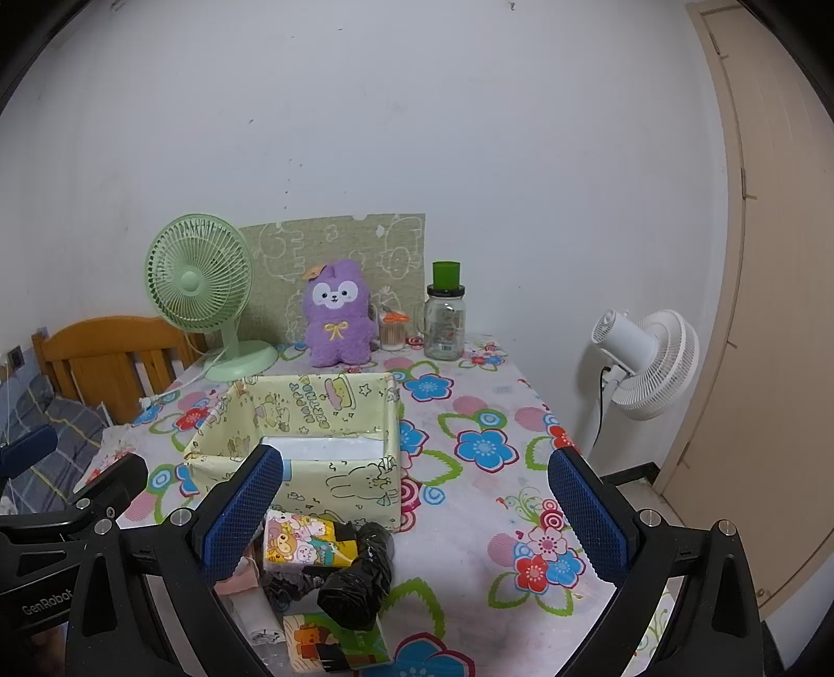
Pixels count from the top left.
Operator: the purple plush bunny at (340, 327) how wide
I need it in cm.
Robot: Just about 12.6 cm.
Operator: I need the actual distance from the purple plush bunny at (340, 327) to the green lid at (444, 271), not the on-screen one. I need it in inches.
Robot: My estimate is 8.7 in.
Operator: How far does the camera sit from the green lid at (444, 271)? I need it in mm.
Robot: Roughly 571 mm from the viewpoint.
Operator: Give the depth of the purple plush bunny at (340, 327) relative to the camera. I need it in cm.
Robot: Around 59.4 cm.
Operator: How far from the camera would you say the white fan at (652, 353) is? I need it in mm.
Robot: Around 599 mm.
